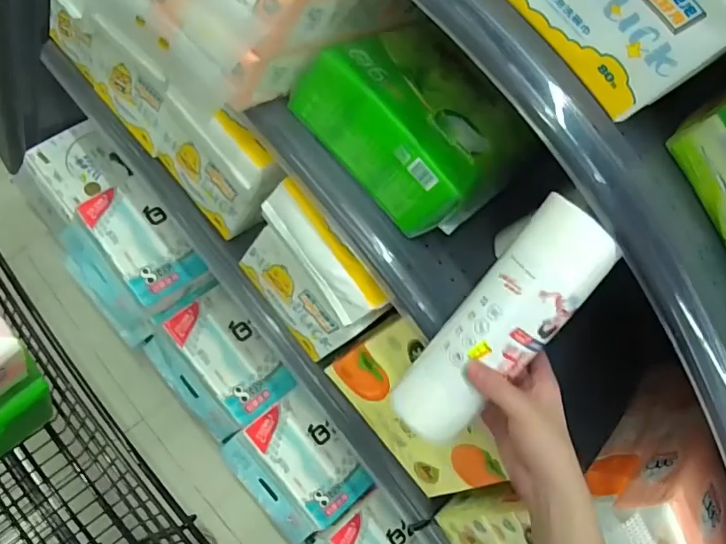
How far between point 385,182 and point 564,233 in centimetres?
23.5

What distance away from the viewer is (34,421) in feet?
1.287

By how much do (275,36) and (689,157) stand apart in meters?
0.403

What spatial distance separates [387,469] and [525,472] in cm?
52.3

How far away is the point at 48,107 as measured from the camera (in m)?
1.194

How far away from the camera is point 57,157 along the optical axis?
123.1 centimetres

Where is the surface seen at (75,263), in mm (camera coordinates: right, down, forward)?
(-664, -48, 1159)

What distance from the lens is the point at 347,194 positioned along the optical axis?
640 mm

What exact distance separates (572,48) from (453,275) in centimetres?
32.8

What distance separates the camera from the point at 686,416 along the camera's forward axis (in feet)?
2.136

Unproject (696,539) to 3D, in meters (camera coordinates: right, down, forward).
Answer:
(0.391, 0.261, 0.475)

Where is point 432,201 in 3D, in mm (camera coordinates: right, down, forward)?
(74, -78, 582)

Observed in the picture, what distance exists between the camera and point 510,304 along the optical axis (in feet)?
1.440

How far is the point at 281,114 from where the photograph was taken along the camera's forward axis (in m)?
0.638

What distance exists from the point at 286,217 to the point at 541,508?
1.561 feet

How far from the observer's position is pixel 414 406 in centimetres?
47.9

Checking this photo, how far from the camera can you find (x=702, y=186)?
0.461 metres

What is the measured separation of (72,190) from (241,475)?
2.724 ft
